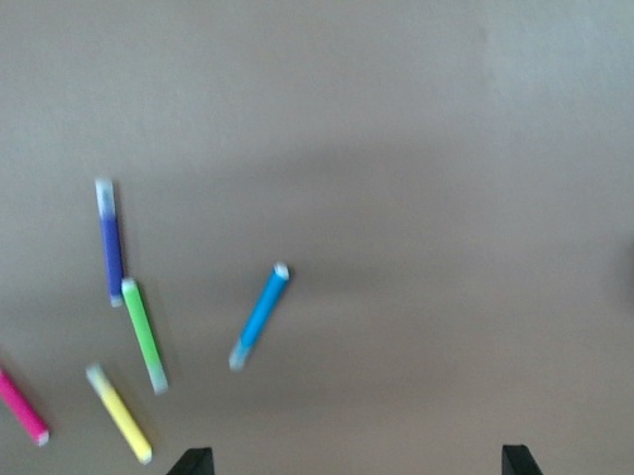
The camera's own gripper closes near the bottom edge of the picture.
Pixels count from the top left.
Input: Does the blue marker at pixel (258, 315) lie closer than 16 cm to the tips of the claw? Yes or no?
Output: No.
